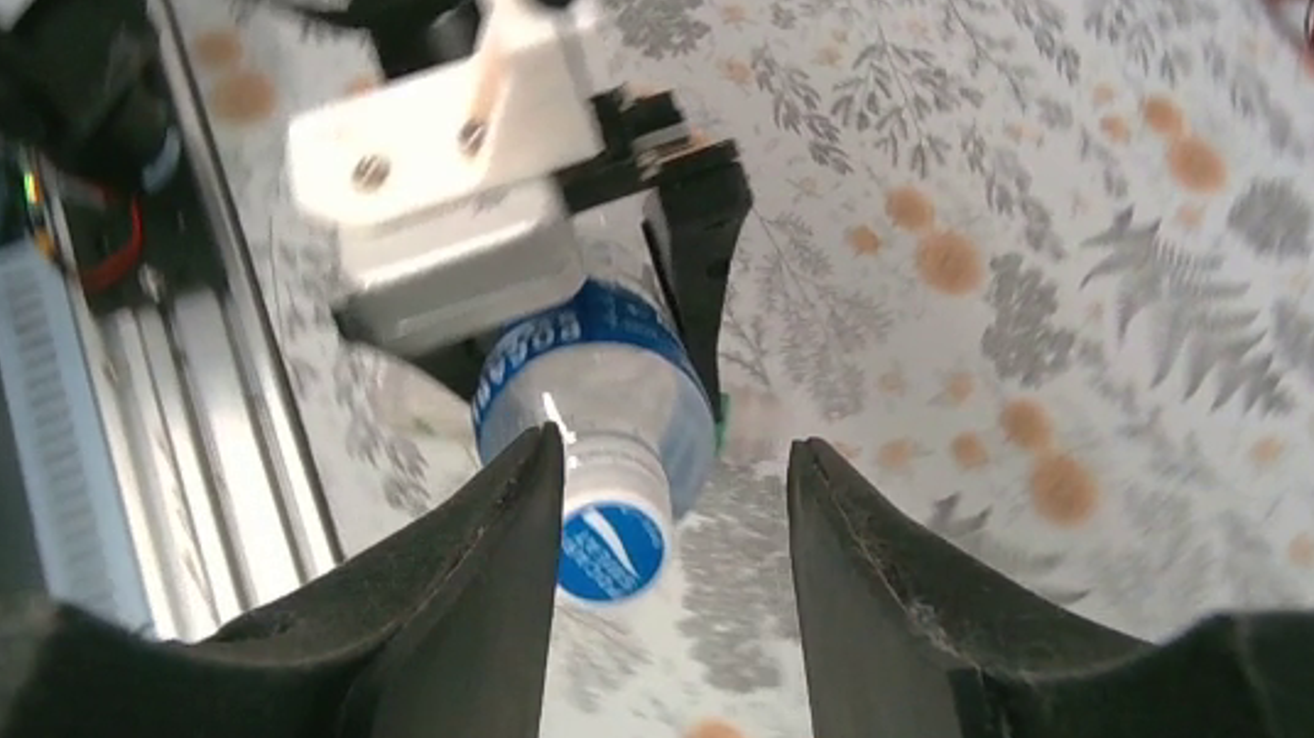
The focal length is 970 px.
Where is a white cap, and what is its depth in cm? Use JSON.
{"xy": [619, 491], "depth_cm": 20.2}
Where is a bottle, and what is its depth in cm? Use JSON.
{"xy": [596, 369], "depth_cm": 23.4}
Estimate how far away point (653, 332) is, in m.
0.25
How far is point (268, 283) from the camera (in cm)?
53.7
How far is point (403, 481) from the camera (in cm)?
50.4
